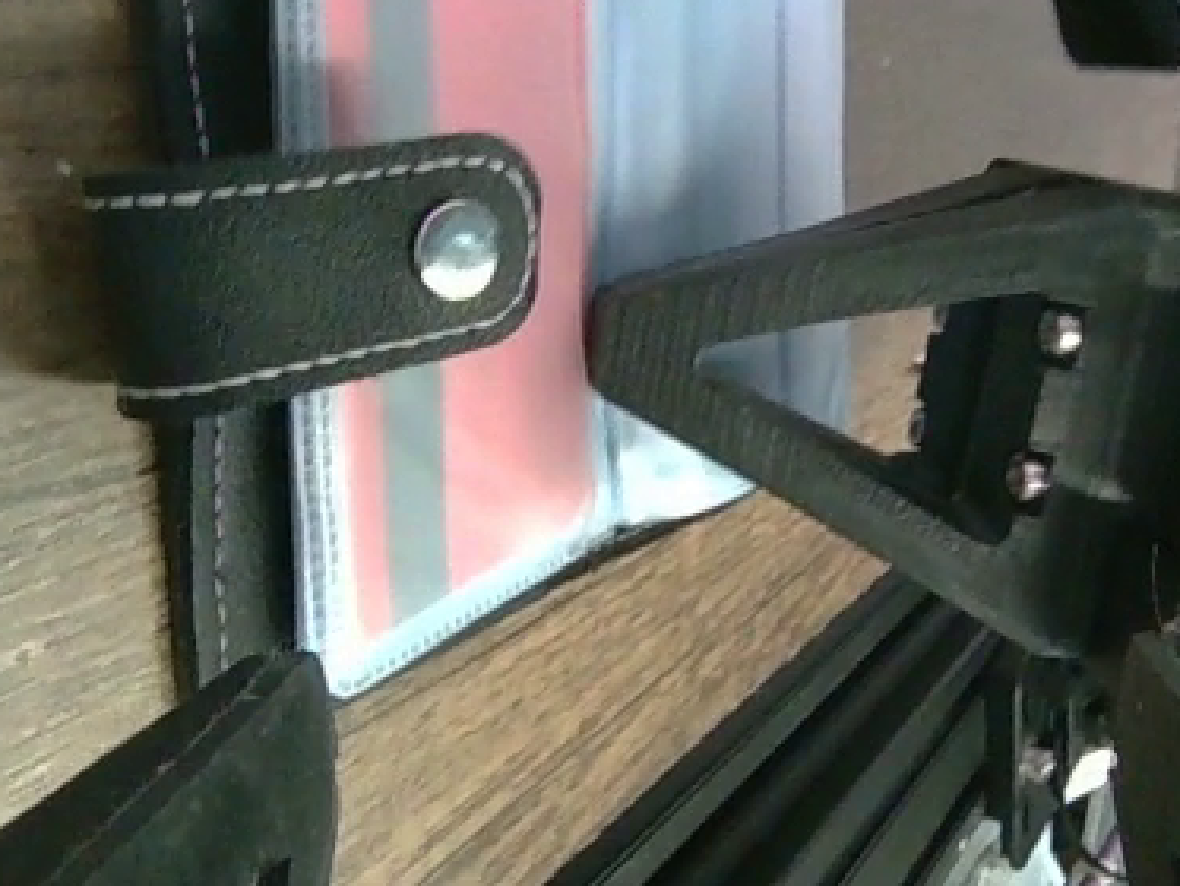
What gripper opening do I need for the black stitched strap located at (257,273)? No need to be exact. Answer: About 2 cm.
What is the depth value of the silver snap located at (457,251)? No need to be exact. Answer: About 12 cm.
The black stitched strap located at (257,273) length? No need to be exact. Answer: About 4 cm.
